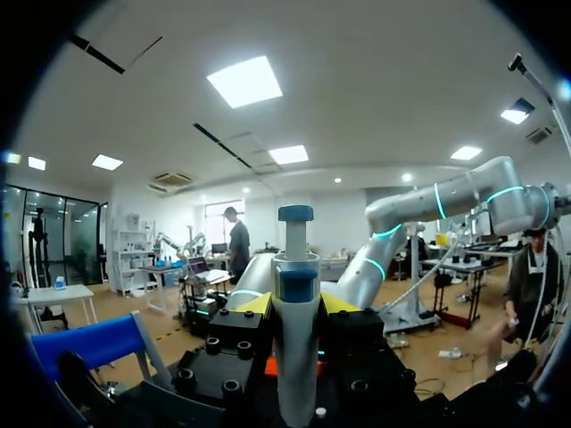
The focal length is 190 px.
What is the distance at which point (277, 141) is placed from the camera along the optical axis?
2695 mm

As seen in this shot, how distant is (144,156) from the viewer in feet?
7.475

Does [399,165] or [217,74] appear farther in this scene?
[399,165]

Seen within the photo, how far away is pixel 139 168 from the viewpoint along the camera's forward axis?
2.647 meters

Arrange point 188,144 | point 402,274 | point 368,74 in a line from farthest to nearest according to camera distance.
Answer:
point 402,274 > point 188,144 > point 368,74

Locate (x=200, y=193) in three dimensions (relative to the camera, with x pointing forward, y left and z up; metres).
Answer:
(4.622, 2.539, 0.787)

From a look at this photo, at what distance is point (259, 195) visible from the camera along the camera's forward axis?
5.492m

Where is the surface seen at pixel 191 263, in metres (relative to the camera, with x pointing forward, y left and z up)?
(2.004, 1.240, -0.486)

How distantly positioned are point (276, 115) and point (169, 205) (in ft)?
14.751

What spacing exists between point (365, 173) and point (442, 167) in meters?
1.973

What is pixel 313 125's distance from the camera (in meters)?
2.303

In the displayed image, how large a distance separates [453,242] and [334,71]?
3.916 metres

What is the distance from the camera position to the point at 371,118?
207.7 cm

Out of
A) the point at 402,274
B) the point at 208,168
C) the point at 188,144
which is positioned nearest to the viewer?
the point at 188,144

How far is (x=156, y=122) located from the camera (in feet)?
5.345

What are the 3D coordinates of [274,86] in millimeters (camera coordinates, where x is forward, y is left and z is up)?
(1470, 195, 1309)

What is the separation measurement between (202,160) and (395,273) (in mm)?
5044

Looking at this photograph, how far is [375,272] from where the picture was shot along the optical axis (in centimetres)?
39.5

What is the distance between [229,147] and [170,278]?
3.804m

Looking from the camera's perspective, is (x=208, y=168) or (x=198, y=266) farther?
(x=208, y=168)

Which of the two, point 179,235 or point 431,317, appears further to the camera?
point 179,235

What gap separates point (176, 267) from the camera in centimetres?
268.3

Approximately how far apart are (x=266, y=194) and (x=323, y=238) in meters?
2.060
